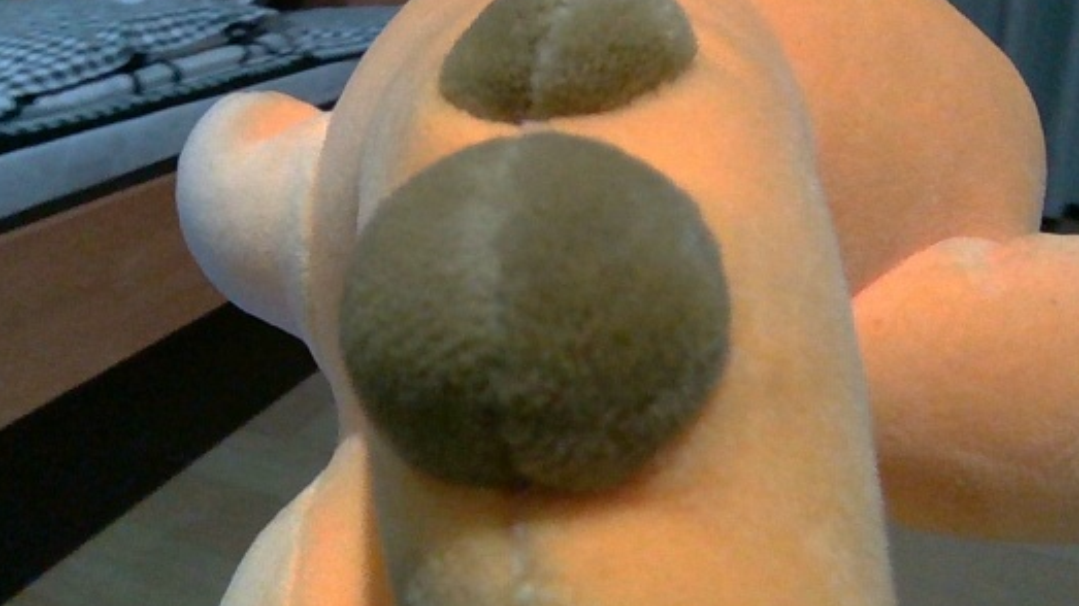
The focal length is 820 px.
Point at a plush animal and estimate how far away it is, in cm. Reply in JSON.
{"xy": [562, 320], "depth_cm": 5.4}
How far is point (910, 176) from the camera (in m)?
0.114
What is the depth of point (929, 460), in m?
0.103
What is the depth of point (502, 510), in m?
0.057
